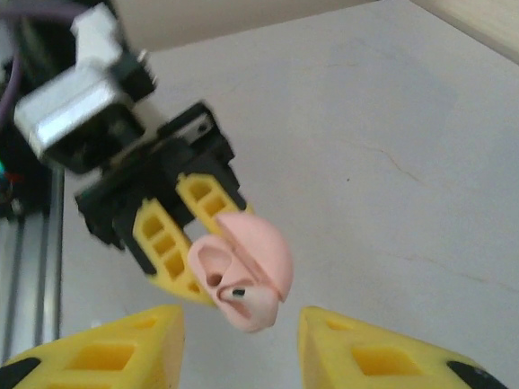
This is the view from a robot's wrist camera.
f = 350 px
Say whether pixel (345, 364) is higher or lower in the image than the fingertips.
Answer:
lower
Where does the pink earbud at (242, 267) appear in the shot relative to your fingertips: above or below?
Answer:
above
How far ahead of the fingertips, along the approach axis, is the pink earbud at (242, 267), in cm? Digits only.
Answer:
5.3
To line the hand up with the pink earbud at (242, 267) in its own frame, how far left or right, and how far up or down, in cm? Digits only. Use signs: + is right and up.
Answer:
0.1, -2.3
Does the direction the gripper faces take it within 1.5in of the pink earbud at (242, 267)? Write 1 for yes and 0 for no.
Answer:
1
